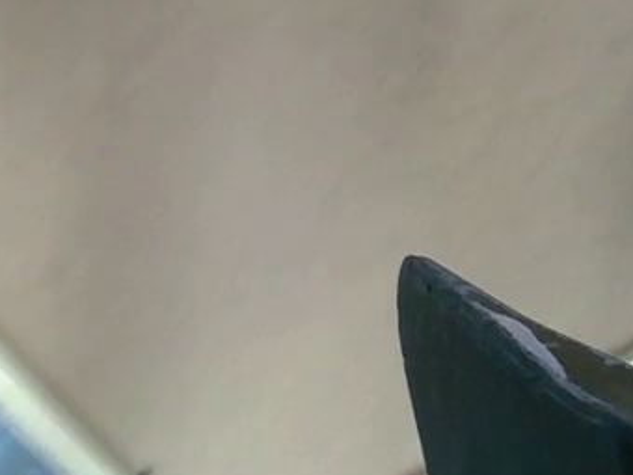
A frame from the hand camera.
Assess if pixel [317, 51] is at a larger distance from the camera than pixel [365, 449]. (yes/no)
no
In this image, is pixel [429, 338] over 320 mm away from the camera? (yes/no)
no
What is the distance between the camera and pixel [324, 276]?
319 mm
